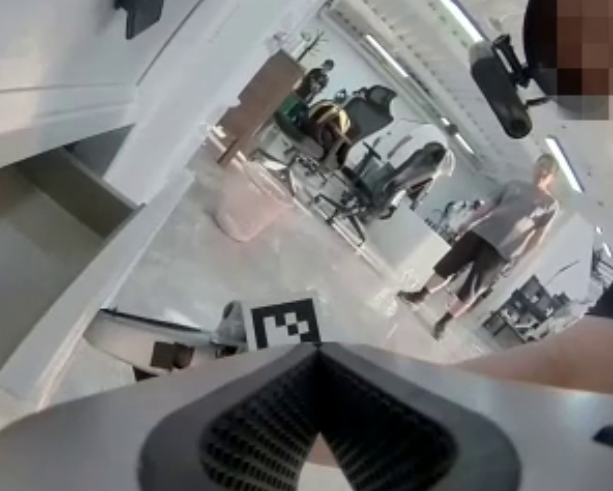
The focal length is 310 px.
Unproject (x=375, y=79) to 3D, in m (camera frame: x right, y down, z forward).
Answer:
(1.251, -2.962, 5.030)

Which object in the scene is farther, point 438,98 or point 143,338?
point 438,98

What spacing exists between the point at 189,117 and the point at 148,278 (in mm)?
454

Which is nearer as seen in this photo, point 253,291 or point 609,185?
point 253,291

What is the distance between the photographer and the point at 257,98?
5.559 ft

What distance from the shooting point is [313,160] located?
2.332 meters

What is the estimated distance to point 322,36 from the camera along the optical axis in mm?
4791

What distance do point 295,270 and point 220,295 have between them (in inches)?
24.23

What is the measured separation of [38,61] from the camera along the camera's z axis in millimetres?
117

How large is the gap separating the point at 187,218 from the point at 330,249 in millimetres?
1290

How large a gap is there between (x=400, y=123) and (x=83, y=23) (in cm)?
536.8

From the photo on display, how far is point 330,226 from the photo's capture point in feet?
9.121

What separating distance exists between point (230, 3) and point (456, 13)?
3.885 metres

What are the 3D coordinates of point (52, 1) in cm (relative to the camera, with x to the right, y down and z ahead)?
(-12.0, -10.6, 9.4)

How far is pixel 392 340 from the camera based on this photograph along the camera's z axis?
1.777 metres

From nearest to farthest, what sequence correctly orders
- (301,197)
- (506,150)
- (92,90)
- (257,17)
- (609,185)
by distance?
(92,90) < (257,17) < (301,197) < (609,185) < (506,150)

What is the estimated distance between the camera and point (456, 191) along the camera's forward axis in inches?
225.17

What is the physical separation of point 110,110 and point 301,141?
83.00 inches

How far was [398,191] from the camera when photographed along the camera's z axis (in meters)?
2.818

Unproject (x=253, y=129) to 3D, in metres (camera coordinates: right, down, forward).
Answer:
(-0.327, -0.700, 1.799)

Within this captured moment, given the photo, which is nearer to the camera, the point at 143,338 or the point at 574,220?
the point at 143,338

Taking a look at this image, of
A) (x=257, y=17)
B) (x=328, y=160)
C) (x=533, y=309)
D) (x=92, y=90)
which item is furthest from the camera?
(x=533, y=309)

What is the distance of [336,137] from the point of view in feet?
7.269
